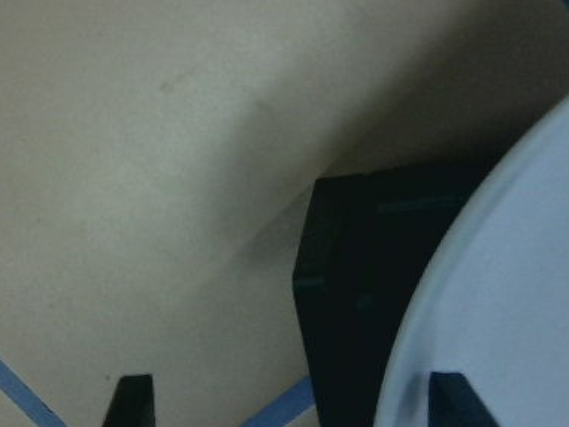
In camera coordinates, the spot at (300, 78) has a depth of eight inches.
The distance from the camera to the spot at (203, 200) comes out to nine inches.
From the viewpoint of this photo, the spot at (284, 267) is nine inches away.
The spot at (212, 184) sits nine inches from the camera.
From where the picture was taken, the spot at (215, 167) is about nine inches away.
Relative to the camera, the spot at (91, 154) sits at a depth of nine inches.
